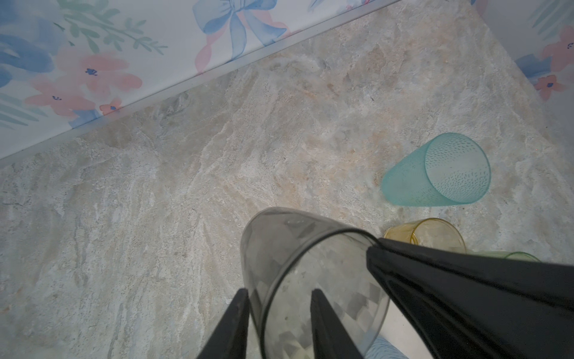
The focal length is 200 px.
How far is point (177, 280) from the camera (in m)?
0.301
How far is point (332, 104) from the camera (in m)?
0.372
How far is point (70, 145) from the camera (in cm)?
33.2
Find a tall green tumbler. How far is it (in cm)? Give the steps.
Pixel: (443, 175)
Edge pixels: (433, 139), (437, 205)
Size in the image = sqrt((437 - 433)^2 + (205 - 139)^2) = 66 px
True size ≈ 7.5 cm
Depth = focal length * true size / size in the image = 200 * 7.5 / 66 = 22.7 cm
